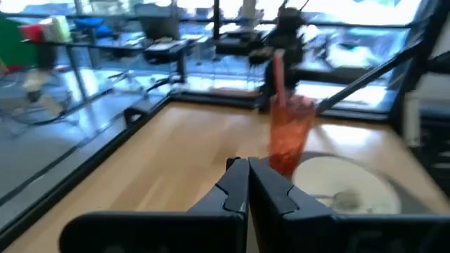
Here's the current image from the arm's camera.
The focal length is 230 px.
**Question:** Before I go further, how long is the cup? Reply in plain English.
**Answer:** 16.9 cm or so.

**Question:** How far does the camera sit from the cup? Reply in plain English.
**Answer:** Approximately 42.9 cm.

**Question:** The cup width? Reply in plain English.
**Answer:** Best guess: 7.3 cm.

